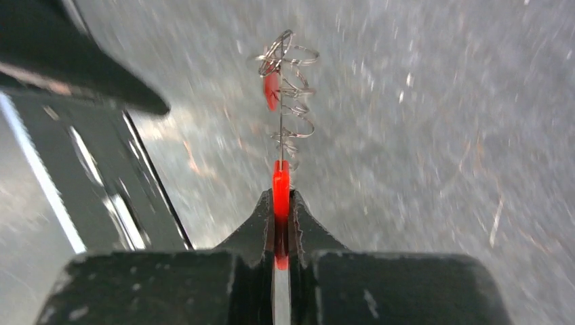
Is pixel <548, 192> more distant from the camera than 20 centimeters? Yep.
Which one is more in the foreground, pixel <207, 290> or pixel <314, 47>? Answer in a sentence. Pixel <207, 290> is nearer the lens.
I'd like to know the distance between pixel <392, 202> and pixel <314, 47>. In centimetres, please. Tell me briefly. roughly 23.0 centimeters
